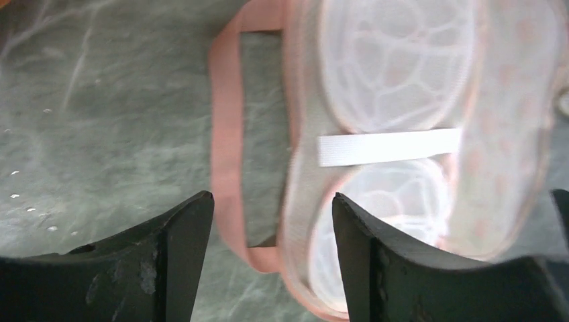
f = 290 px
Operator: Suppose the white strap located at (354, 149) slid a tiny bit left within the picture. Would its on-screen distance from the pink strap located at (260, 17) grow?
Robot: No
Operator: Trading the positions of the pink strap located at (260, 17) and the white strap located at (354, 149), which of them, the white strap located at (354, 149) or the pink strap located at (260, 17), moves to the right?
Robot: The pink strap
Operator: Assuming grippers parked at each side edge of the image and the closer one picks things up, will the left gripper pick up the bag located at (425, 80)?
Robot: No
